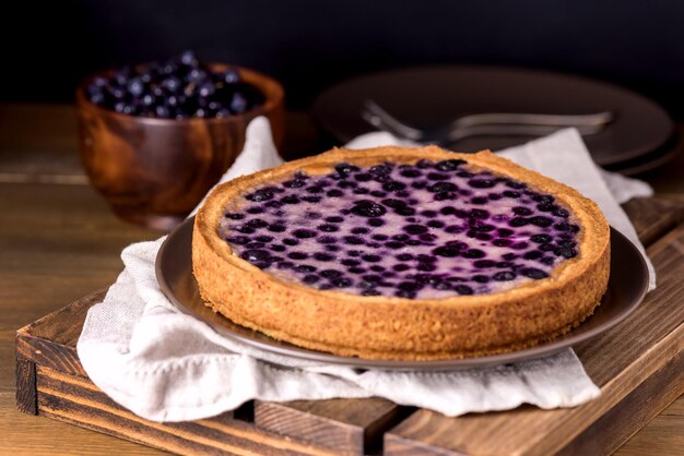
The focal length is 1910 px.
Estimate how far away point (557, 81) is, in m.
1.523
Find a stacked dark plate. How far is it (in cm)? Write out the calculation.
Location: (506, 93)
Endpoints: (322, 93), (673, 126)
Span in the image = sqrt((673 - 322)^2 + (126 - 93)^2) = 353 px
True span: about 27.2 cm
Depth = focal length * true span / span in the image = 1910 * 27.2 / 353 = 147.2 cm
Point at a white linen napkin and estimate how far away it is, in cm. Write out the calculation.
Location: (234, 371)
Endpoints: (81, 362), (653, 279)
Span in the image = sqrt((653 - 81)^2 + (362 - 279)^2) = 578 px
True span: about 30.1 cm
Depth = focal length * true span / span in the image = 1910 * 30.1 / 578 = 99.5 cm
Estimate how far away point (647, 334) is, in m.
1.061
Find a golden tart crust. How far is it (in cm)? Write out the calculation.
Location: (399, 313)
Endpoints: (196, 274), (605, 287)
Span in the image = sqrt((605 - 196)^2 + (287 - 274)^2) = 409 px
True span: about 21.1 cm
Depth = focal length * true span / span in the image = 1910 * 21.1 / 409 = 98.5 cm
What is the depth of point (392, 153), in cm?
117.3
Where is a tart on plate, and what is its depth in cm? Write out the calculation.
Location: (402, 254)
Endpoints: (192, 248), (609, 261)
Span in the image = sqrt((609 - 192)^2 + (261 - 248)^2) = 417 px
True span: about 22.4 cm
Depth = focal length * true span / span in the image = 1910 * 22.4 / 417 = 102.6 cm
